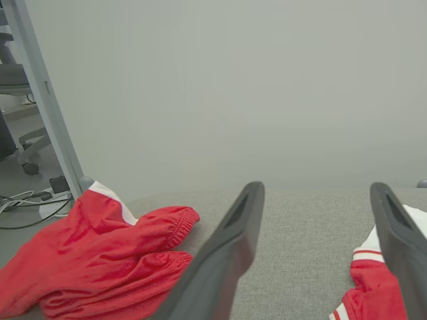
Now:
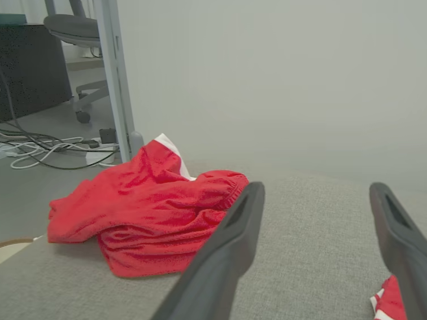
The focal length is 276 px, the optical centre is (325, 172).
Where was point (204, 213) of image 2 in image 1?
[145, 259]
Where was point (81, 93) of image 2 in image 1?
[25, 143]
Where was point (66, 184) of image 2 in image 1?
[21, 244]
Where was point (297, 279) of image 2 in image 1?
[252, 306]
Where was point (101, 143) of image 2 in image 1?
[53, 193]
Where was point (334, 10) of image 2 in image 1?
[264, 22]
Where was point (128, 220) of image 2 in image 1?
[60, 284]
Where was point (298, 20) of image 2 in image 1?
[230, 37]
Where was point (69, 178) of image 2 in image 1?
[24, 237]
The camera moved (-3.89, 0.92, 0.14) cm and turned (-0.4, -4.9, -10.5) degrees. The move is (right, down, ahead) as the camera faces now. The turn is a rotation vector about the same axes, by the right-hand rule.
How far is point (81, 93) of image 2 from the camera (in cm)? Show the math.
In image 1: (25, 143)
Lens distortion: too large to triangulate
Estimated depth ~ 161.2 cm
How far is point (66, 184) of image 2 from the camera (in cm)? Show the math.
In image 1: (21, 244)
Lens distortion: too large to triangulate
Estimated depth ~ 93.2 cm
